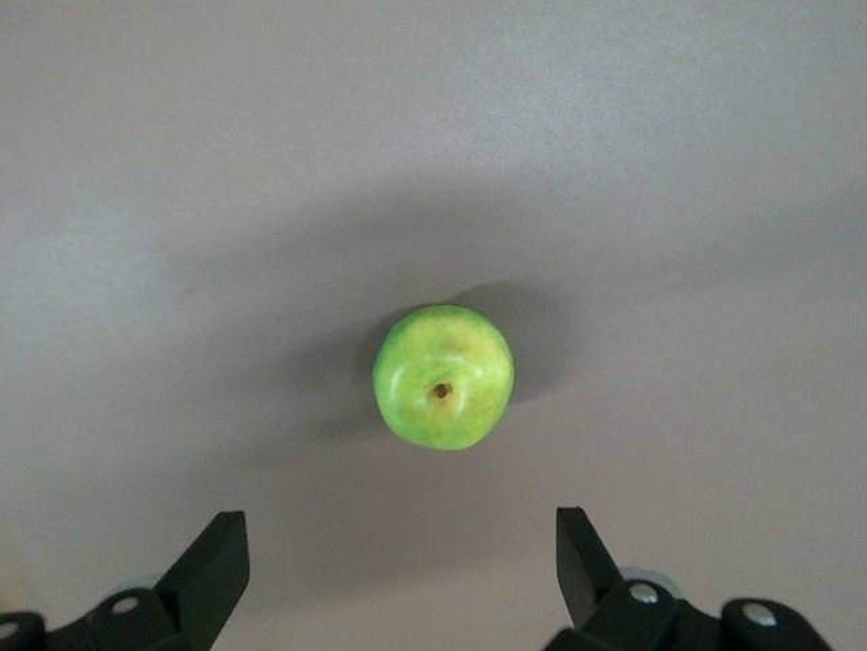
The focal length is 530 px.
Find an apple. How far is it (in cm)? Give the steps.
Pixel: (442, 375)
Opposite edges: (420, 446), (466, 308)
Size in the image = sqrt((466 - 420)**2 + (446 - 308)**2) = 145 px
True size ~ 8.2 cm
Depth = focal length * true size / size in the image = 530 * 8.2 / 145 = 30.0 cm
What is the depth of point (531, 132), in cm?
30.3
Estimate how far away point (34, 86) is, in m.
0.311
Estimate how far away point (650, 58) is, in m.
0.288
